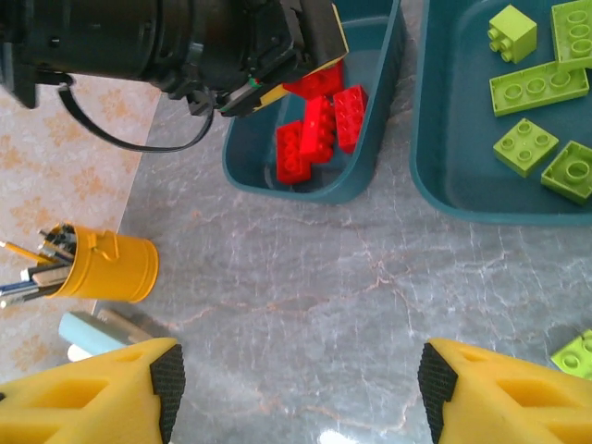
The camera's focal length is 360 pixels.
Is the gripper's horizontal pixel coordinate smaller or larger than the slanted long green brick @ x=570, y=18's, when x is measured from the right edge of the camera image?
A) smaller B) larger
B
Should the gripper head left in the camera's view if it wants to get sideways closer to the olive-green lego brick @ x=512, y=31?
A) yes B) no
B
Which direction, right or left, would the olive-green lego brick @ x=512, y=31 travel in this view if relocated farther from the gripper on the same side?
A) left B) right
B
